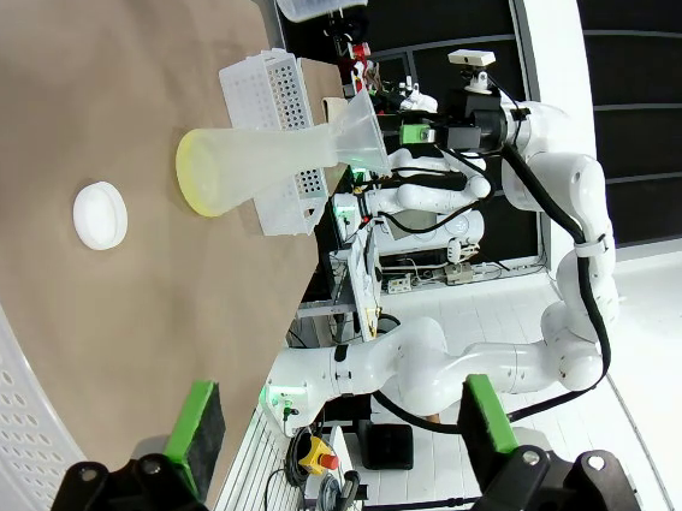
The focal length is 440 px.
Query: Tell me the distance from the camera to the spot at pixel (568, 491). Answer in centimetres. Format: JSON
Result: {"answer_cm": 8.8}
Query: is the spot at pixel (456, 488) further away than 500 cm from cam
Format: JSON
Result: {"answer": false}
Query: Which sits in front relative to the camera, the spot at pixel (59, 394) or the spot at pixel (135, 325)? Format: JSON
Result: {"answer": "spot at pixel (59, 394)"}
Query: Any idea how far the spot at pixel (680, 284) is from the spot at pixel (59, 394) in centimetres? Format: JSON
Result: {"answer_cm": 502.6}
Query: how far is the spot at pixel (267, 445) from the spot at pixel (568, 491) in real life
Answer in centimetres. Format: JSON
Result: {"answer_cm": 86.9}
